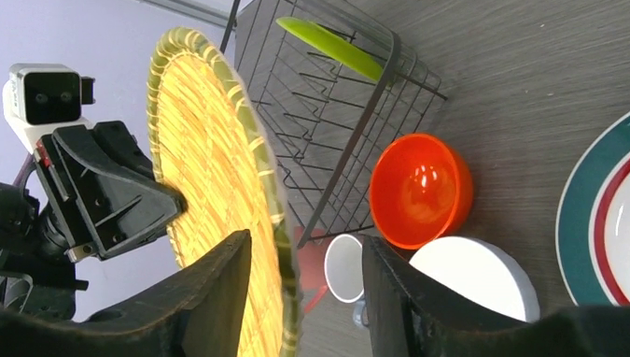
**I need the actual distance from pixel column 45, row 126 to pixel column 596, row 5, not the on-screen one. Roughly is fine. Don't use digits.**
Forty-five centimetres.

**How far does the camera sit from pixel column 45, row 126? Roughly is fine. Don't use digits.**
Thirty-one centimetres.

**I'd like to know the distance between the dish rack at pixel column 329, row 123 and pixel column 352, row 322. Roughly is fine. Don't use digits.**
Twenty-eight centimetres.

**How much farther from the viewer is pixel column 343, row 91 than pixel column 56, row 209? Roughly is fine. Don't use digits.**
Twenty-nine centimetres.

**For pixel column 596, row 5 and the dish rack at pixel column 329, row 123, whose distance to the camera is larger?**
The dish rack at pixel column 329, row 123.

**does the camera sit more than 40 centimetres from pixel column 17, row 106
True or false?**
False.

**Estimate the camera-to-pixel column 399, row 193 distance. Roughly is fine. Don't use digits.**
Forty-three centimetres.

